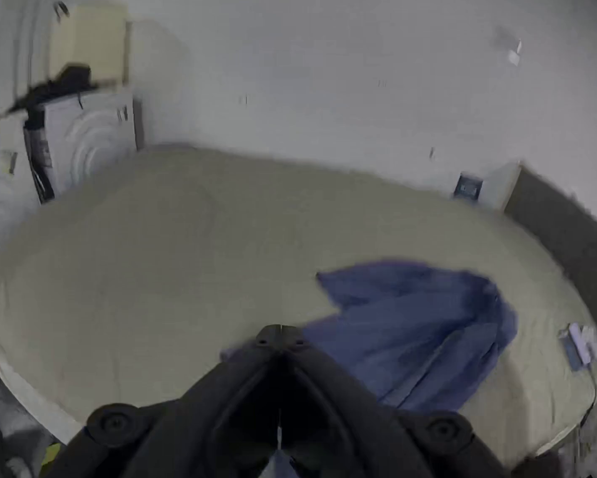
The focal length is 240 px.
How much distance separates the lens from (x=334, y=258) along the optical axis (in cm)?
51.0

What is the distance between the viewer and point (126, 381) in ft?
0.728

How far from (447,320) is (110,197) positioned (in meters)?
0.920

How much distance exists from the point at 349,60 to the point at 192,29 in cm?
78.4

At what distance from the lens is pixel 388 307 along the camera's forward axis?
40.3cm

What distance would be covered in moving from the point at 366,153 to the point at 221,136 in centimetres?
72.9

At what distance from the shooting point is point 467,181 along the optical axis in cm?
109.1

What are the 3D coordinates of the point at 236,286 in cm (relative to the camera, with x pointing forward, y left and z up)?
(40.2, 10.8, -8.3)

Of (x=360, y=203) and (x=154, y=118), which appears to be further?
(x=154, y=118)

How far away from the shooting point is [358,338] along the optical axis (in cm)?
34.6

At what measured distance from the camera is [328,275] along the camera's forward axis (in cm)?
45.8

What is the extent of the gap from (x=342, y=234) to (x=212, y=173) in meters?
0.523

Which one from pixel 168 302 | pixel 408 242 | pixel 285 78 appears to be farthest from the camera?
pixel 285 78

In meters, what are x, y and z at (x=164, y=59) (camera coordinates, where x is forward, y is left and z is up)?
(0.862, 0.682, 0.930)

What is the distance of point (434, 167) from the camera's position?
1.080 meters

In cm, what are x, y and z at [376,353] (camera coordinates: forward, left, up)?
(32.7, -12.1, -17.4)

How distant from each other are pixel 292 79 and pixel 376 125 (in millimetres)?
448

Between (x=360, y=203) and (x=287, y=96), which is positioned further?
(x=287, y=96)

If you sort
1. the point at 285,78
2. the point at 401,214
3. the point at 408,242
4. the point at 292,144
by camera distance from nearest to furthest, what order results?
the point at 408,242 < the point at 401,214 < the point at 285,78 < the point at 292,144

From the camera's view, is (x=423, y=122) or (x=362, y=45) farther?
(x=423, y=122)

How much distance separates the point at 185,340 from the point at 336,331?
0.743 feet

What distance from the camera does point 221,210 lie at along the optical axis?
1.955 feet

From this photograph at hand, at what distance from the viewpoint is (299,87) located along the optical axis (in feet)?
3.078
